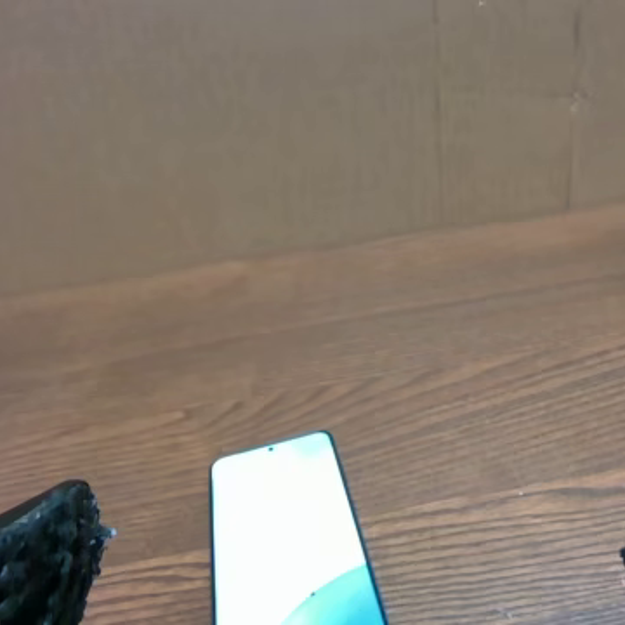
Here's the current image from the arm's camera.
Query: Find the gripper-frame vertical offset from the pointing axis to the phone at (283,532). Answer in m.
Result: down by 0.15 metres
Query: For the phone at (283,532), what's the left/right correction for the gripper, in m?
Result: left by 0.05 metres
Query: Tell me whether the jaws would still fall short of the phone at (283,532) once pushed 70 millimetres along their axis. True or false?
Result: true
